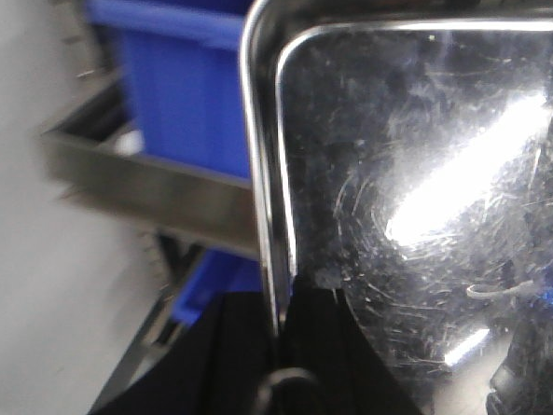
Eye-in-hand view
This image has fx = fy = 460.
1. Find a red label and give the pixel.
No red label in view, so I can't say.
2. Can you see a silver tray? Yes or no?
Yes
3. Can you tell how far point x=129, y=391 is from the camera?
About 0.072 m from the camera.
